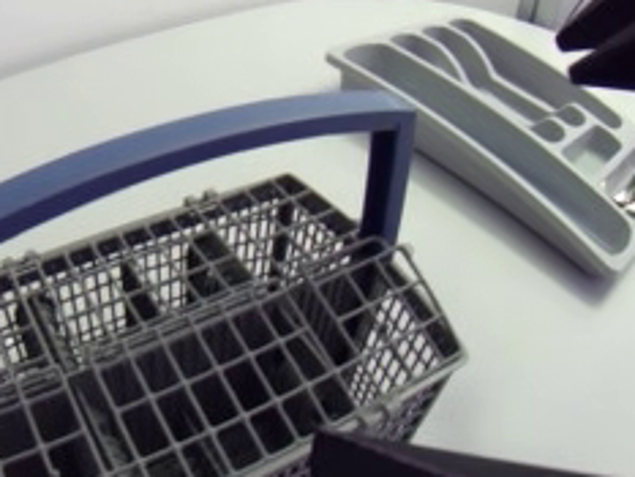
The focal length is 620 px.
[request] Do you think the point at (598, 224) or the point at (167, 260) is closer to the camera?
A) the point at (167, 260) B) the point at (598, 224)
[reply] A
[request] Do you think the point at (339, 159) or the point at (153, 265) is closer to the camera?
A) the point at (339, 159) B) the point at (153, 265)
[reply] B
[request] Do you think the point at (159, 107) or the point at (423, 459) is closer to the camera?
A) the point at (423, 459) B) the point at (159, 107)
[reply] A
